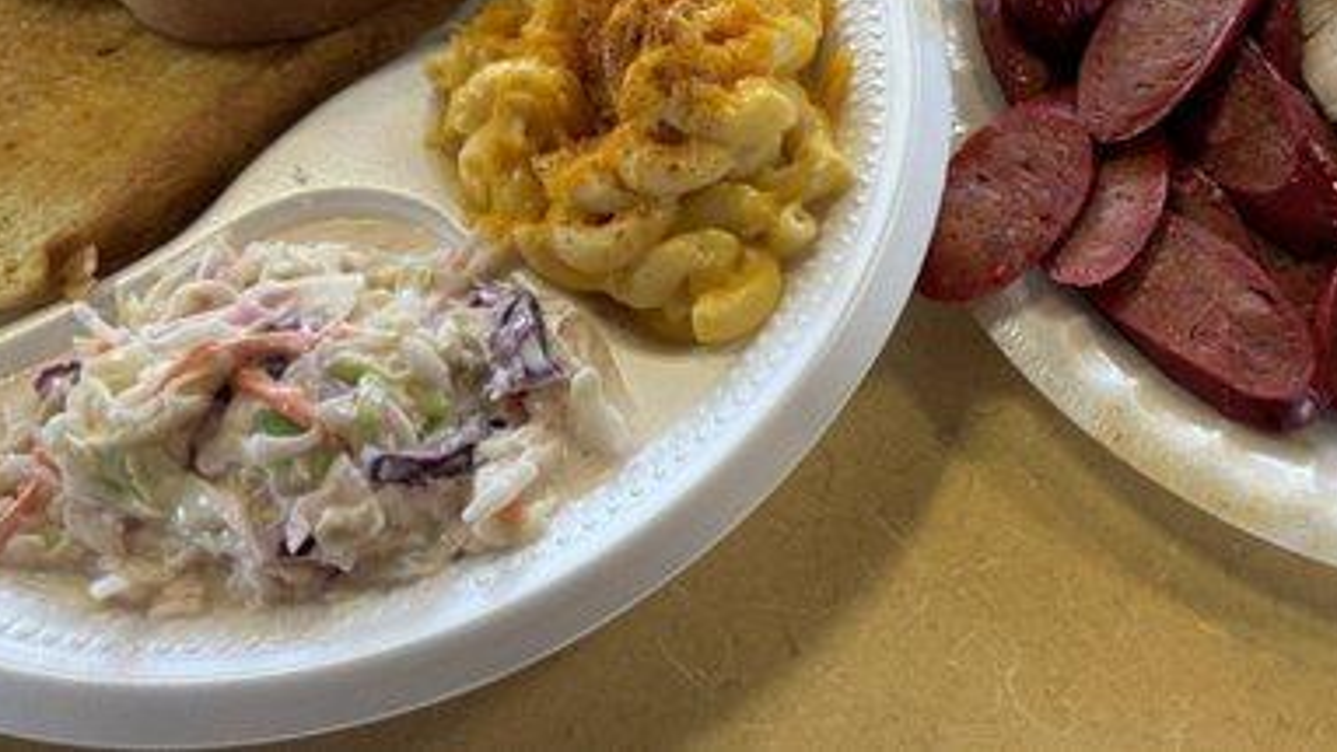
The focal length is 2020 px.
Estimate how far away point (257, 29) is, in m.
0.444
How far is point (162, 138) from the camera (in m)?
0.430
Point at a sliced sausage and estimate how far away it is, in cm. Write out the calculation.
Location: (1216, 327)
Opposite edges: (1142, 257), (1314, 414)
Apparent size = sqrt((1314 - 1142)^2 + (414 - 257)^2) = 233 px
Actual size: about 4.6 cm
Distance from the camera = focal length * actual size / apparent size = 2020 * 4.6 / 233 = 39.9 cm
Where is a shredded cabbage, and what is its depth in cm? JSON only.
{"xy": [278, 431], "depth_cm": 36.0}
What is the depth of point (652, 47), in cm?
39.6
